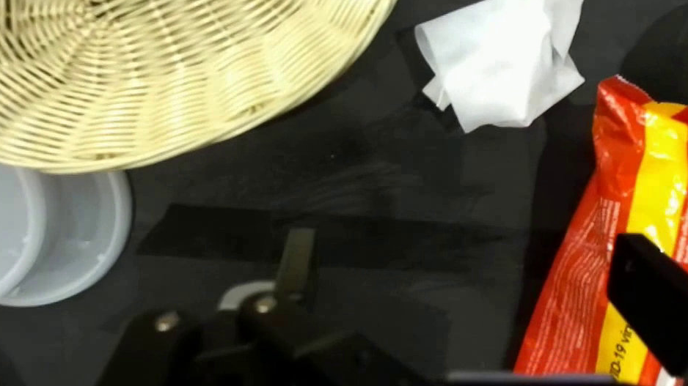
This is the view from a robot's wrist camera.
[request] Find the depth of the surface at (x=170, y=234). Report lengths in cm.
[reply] 31.0
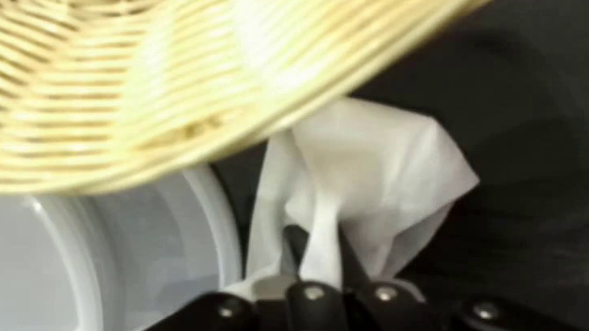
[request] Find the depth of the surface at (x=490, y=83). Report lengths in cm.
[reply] 16.7
